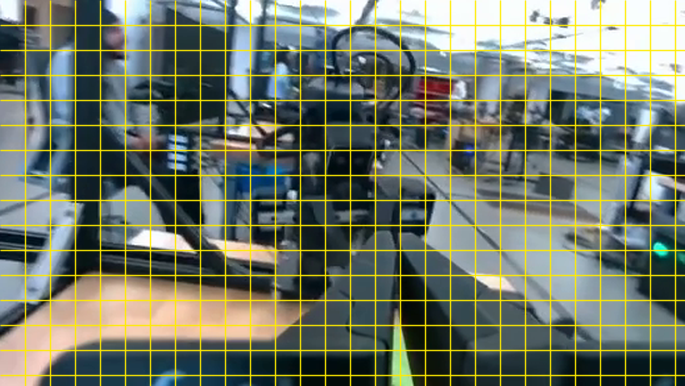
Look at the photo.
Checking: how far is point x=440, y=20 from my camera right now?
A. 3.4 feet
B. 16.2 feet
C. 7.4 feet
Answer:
B. 16.2 feet
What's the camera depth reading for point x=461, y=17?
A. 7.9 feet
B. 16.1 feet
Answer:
B. 16.1 feet
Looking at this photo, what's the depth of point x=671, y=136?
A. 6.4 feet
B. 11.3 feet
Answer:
B. 11.3 feet
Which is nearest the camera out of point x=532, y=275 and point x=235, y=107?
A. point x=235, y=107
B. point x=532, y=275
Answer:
A. point x=235, y=107
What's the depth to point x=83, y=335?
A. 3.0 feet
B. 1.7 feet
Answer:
B. 1.7 feet
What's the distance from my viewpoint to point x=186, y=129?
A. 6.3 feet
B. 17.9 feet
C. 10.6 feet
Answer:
A. 6.3 feet
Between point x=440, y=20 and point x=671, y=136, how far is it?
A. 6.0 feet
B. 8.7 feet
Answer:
B. 8.7 feet
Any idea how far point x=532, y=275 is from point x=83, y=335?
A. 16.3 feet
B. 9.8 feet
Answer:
B. 9.8 feet
